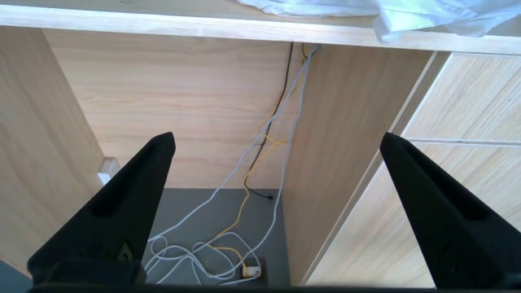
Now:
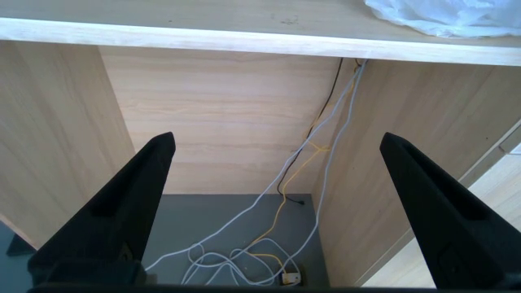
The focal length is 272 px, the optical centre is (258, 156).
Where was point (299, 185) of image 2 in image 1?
[267, 181]
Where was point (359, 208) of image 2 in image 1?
[308, 201]
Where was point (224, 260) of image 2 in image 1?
[185, 252]
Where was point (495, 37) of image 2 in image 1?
[334, 15]
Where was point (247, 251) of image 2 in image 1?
[210, 244]
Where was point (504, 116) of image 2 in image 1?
[394, 101]
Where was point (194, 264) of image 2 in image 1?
[156, 257]
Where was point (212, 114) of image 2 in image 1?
[169, 107]
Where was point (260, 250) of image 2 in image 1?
[223, 243]
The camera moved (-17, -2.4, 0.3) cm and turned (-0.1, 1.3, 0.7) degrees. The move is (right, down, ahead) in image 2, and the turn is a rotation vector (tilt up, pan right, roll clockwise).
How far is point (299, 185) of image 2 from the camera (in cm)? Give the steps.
Same point in image 1: (267, 181)
Lens distortion: small
Without the rotation = (267, 181) rotated by (0.1, -1.3, -0.7) degrees = (261, 180)
Disparity in x = 261 − 299 = -38 px
Pixels from centre = 261 − 258 = 3 px
Depth = (focal length × move right − pixels from centre × move ahead) ÷ disparity = (272 × (-17) − 3 × 0.3) ÷ (-38) = (-4624 − 0.9) ÷ (-38) = -4624.9 ÷ (-38) = 121.7 cm
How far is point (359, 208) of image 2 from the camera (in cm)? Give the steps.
Same point in image 1: (308, 201)
Lens distortion: small
Without the rotation = (308, 201) rotated by (0.1, -1.3, -0.7) degrees = (302, 200)
Disparity in x = 302 − 359 = -57 px
Pixels from centre = 302 − 258 = 44 px
Depth = (focal length × move right − pixels from centre × move ahead) ÷ disparity = (272 × (-17) − 44 × 0.3) ÷ (-57) = (-4624 − 13.2) ÷ (-57) = -4637.2 ÷ (-57) = 81.4 cm
